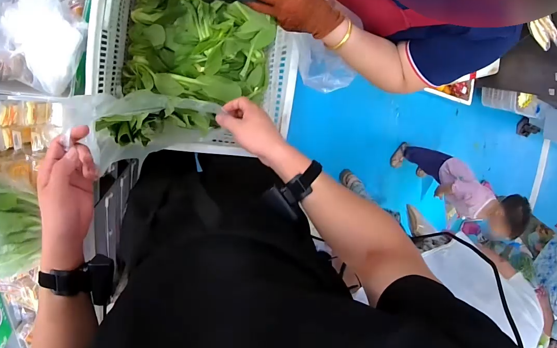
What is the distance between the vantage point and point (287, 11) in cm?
41.4

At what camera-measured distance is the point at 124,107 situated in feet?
1.538

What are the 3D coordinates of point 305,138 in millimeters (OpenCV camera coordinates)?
(145, -186, 1667)

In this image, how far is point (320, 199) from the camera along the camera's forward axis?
1.637 ft

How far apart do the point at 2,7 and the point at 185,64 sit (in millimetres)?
523

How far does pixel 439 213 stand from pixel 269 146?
1.771 metres

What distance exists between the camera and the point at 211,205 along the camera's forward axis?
0.482 m

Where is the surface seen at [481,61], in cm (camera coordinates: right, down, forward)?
(35.0, -17.1, 42.9)

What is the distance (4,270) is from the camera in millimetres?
510

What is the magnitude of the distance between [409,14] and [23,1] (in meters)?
0.743

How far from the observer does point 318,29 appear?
44.0 cm

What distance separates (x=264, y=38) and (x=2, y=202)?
721 mm

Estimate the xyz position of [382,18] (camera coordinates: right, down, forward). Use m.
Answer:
(0.189, -0.255, 0.476)

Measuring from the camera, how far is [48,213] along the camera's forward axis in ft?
0.995

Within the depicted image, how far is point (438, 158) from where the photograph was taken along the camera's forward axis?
5.288ft

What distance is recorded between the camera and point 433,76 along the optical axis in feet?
1.603
